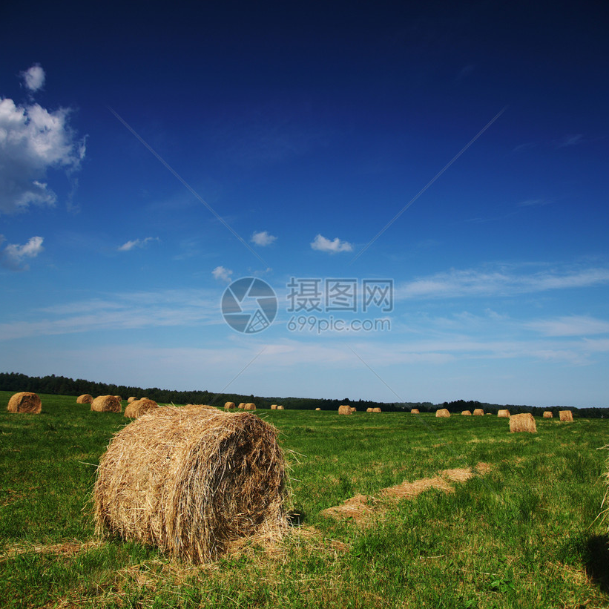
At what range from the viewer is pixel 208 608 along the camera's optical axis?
427 cm

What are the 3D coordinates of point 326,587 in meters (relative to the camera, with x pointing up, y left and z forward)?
(-3.32, -0.26, 4.76)

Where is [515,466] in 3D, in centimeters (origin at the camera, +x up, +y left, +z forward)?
(-497, -640, 1234)

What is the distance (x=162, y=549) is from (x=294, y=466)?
6.99 meters

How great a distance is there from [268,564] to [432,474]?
282 inches

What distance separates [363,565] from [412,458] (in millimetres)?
9472

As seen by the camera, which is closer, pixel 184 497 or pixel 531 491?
pixel 184 497

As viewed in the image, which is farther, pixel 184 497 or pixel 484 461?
pixel 484 461

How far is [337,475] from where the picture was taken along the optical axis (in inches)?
432

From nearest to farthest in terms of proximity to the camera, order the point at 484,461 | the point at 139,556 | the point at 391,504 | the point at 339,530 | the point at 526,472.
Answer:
the point at 139,556 < the point at 339,530 < the point at 391,504 < the point at 526,472 < the point at 484,461

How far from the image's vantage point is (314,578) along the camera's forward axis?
4.96 metres

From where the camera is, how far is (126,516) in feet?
20.2

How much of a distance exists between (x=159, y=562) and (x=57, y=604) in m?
1.29

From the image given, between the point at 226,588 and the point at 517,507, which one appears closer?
the point at 226,588

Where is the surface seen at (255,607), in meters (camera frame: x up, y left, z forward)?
(-3.25, 0.52, 4.34)

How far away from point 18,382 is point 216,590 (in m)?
85.3

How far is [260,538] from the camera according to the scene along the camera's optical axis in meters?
6.51

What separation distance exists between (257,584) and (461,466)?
9.75 meters

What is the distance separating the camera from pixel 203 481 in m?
6.05

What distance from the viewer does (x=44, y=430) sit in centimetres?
1694

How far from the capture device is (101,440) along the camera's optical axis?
14.8 m

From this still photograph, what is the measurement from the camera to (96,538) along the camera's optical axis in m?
6.20

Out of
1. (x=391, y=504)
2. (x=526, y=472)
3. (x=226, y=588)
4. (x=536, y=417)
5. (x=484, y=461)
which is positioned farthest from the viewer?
(x=536, y=417)
